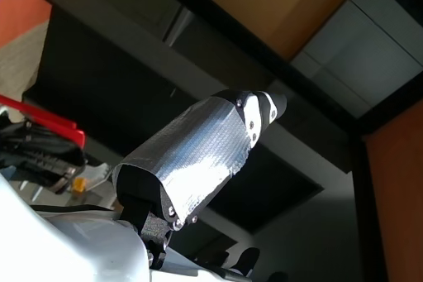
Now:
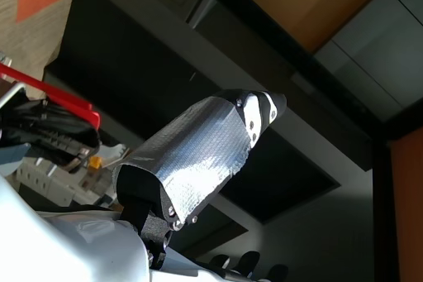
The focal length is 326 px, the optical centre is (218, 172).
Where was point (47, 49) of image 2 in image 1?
[25, 75]
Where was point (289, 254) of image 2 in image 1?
[280, 262]
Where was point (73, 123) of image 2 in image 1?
[57, 143]
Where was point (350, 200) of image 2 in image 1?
[335, 203]
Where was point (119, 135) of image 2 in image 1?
[101, 156]
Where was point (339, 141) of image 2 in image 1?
[319, 146]
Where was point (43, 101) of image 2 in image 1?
[26, 123]
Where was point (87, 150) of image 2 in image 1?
[73, 169]
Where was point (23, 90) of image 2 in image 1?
[6, 113]
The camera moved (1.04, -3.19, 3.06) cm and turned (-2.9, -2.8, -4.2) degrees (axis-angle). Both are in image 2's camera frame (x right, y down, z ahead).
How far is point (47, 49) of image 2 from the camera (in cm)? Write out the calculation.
Match in image 1: (25, 75)
Lens distortion: small
With the camera's turn undone = (25, 75) rotated by (2.9, 2.8, 4.2) degrees = (51, 46)
Shift in x = 51 - 47 = 4 px, too small to triangulate
Depth ≈ 272.5 cm
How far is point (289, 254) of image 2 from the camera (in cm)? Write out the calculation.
Match in image 1: (280, 262)
Lens distortion: small
With the camera's turn undone = (280, 262) rotated by (2.9, 2.8, 4.2) degrees = (290, 250)
Shift in y = 250 - 254 = -4 px, too small to triangulate
Depth ≈ 344.3 cm
